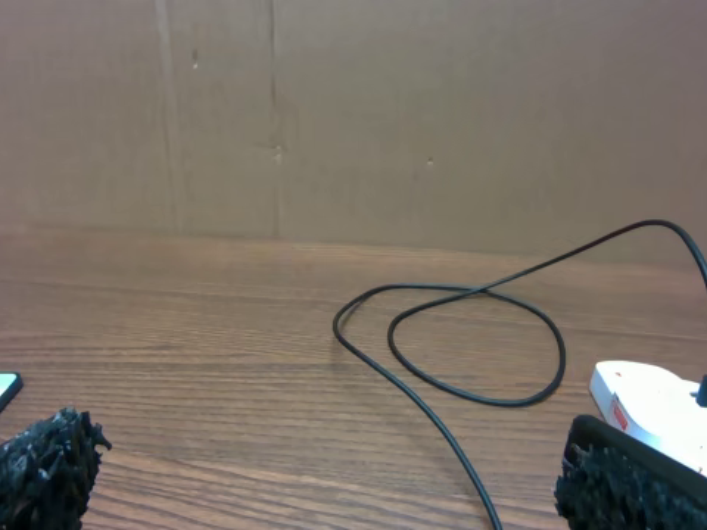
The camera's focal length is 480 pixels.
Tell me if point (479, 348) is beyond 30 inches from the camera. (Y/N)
N
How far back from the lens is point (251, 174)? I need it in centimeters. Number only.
62.0
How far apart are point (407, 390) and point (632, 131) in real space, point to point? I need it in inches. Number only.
16.5
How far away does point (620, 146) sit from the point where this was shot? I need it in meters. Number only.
0.557
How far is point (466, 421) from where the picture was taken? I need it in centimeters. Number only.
35.2
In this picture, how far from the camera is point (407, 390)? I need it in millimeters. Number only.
348
